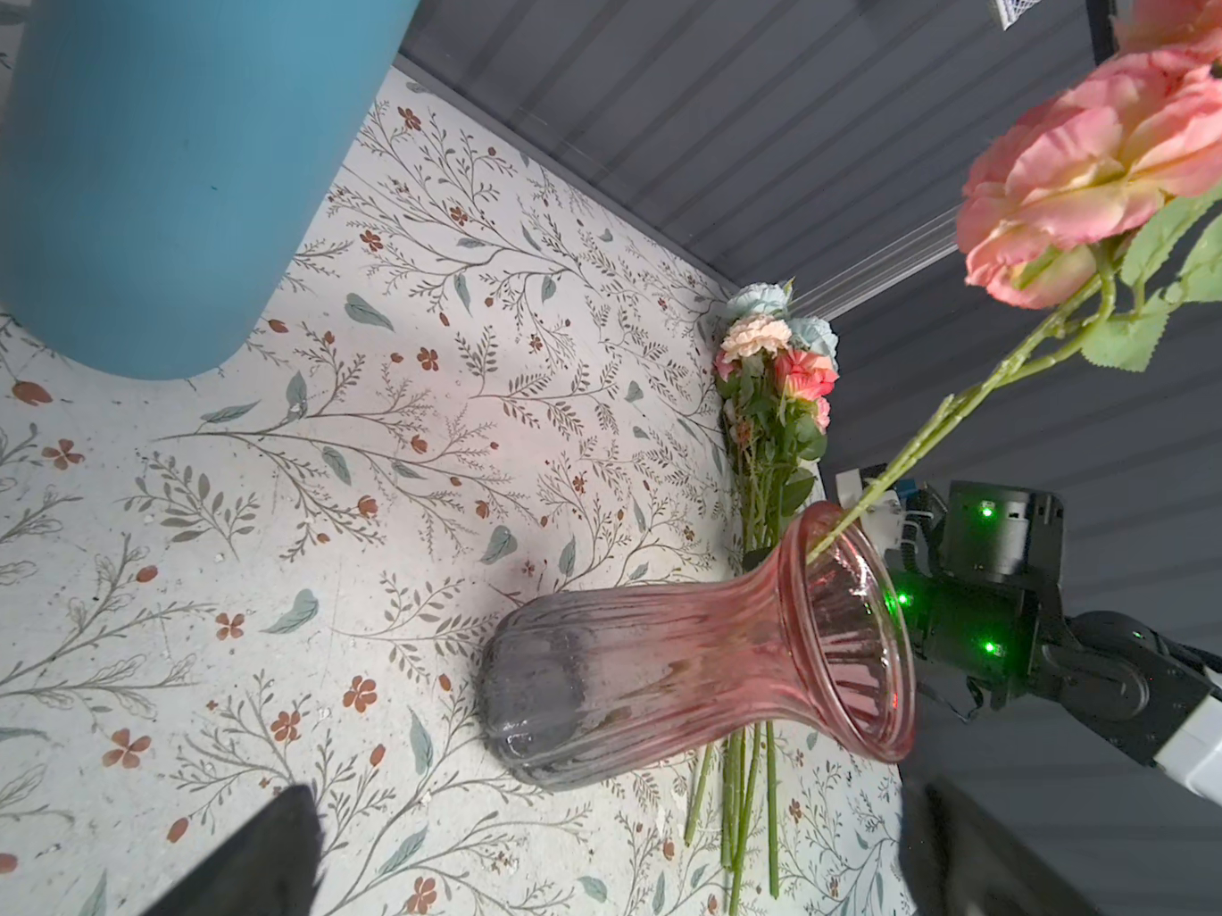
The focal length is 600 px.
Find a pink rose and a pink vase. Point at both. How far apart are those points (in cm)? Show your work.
Pink rose: pixel (1152, 130), depth ≈ 15.7 cm
Pink vase: pixel (628, 674), depth ≈ 28.1 cm
Offset in the image plane ≈ 21.8 cm
Depth offset = 28.1 - 15.7 = 12.4 cm
Total distance = sqrt(offset in the image plane^2 + depth offset^2) = sqrt(21.8^2 + 12.4^2) = 25.1 cm
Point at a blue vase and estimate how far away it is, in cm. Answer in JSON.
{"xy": [206, 53], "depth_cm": 15.7}
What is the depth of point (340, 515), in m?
0.325
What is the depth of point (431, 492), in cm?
37.2
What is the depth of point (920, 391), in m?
0.819
